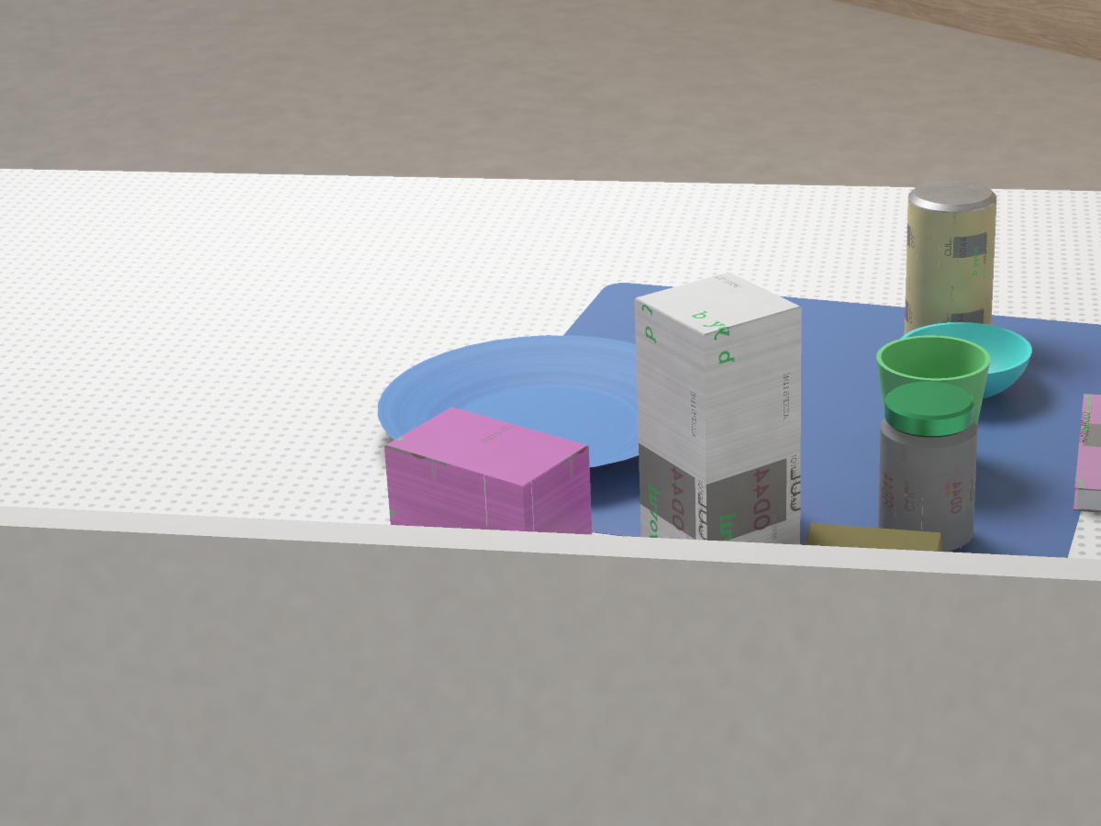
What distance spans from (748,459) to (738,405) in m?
0.04

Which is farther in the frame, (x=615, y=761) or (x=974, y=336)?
(x=974, y=336)

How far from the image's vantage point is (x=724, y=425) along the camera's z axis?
134.9 centimetres

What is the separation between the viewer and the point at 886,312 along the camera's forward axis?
71.65 inches

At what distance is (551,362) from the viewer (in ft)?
5.65

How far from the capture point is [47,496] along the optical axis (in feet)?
5.19

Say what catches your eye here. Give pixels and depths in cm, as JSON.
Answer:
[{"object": "jar", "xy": [928, 462], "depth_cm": 141.6}, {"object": "box", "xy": [719, 412], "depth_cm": 134.4}]

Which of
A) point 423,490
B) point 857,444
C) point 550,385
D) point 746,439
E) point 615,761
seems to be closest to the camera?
point 615,761

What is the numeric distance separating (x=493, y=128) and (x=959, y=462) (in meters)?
3.52

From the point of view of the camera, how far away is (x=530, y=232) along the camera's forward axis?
6.634ft

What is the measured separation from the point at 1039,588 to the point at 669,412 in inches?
15.52

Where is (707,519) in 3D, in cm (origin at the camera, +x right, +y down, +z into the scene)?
(9.5, 6.4, 136.8)

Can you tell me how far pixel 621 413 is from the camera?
1.66m

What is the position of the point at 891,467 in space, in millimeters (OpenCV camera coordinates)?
(215, 34, 1432)

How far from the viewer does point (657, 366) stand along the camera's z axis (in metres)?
1.37

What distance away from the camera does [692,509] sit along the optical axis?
1.38 metres

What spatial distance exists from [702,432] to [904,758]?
12.90 inches

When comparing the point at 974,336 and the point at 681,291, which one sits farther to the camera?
the point at 974,336
